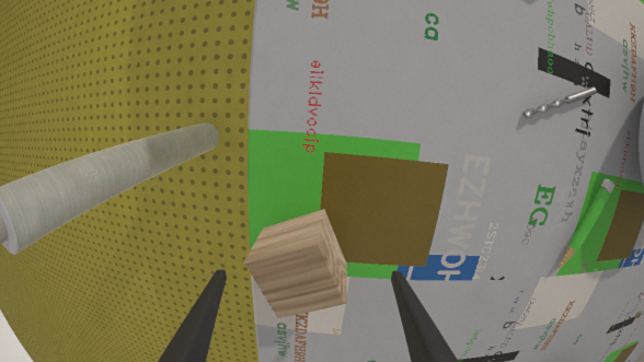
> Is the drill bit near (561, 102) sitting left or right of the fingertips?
Right, judging by the image.
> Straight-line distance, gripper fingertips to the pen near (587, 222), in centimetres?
I'd put it at 21.1 centimetres.
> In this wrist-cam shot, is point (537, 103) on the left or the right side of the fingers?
Right, judging by the image.
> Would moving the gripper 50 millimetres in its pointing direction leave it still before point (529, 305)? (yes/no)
no
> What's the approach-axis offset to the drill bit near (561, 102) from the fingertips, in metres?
The drill bit near (561, 102) is 0.048 metres ahead.
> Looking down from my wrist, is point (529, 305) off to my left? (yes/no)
no
